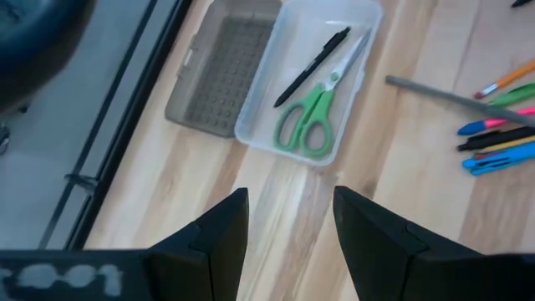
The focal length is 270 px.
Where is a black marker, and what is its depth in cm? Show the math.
Pixel: (310, 66)
Endpoints: (274, 105), (348, 26)
Size in the image = √((348 − 274)² + (105 − 26)²) = 108 px
Real size ≈ 14.4 cm
Depth = focal length × real size ÷ size in the image = 270 × 14.4 ÷ 108 = 36.0 cm
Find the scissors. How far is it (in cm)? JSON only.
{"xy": [308, 121], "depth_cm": 34.2}
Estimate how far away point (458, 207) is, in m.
0.27
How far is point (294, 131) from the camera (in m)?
0.35
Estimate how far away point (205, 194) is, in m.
0.39
